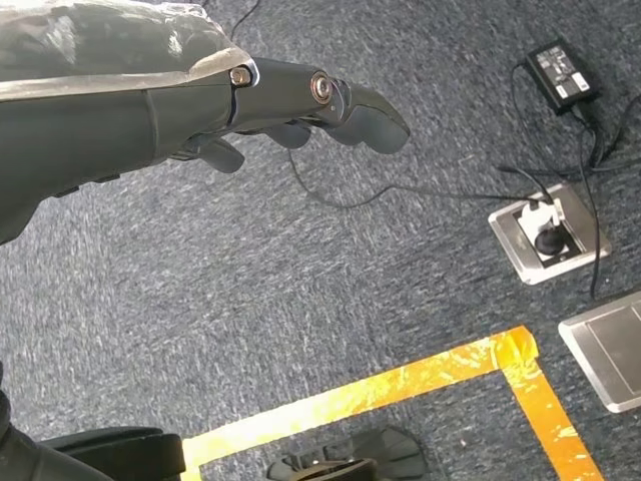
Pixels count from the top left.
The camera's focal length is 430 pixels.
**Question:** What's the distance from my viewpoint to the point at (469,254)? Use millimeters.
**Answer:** 914 mm

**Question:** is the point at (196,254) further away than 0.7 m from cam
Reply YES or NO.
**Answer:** YES

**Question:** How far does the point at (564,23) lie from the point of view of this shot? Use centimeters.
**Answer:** 101.0 cm

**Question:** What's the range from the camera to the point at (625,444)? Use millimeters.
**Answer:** 751 mm

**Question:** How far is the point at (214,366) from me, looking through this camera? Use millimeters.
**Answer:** 991 mm

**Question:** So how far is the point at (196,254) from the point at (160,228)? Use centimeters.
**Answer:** 15.0 cm

